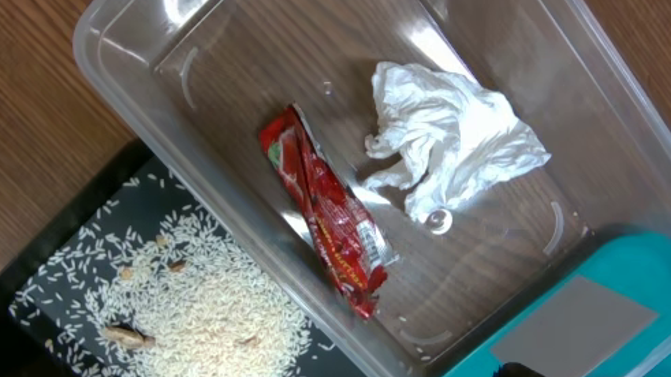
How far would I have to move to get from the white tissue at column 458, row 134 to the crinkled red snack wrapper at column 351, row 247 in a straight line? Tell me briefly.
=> I get 95 millimeters.
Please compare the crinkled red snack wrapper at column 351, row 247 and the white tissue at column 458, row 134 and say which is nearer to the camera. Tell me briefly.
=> Going with the white tissue.
